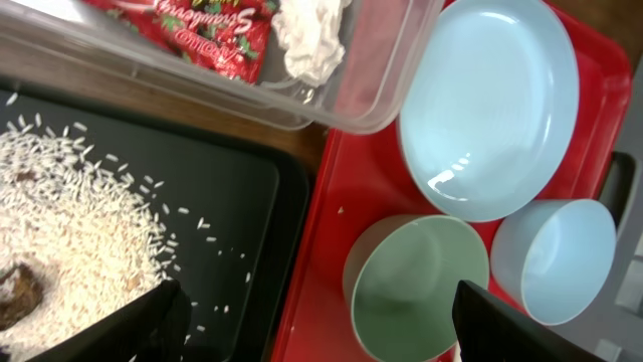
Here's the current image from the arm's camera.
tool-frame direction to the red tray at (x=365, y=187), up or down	Down.
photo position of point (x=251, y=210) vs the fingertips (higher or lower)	Higher.
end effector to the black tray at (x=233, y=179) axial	5.2 inches.
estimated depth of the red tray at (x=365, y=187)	10.2 inches.
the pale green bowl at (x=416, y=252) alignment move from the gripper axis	Right by 3.2 inches; down by 4.2 inches.
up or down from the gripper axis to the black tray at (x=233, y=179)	Down.
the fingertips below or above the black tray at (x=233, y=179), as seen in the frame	Below.
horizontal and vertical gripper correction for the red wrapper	Left by 2.5 inches; up by 2.7 inches.
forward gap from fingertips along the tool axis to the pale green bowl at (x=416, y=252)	6.1 inches.
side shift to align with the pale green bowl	Right by 3.2 inches.
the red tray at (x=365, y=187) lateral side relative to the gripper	Right.
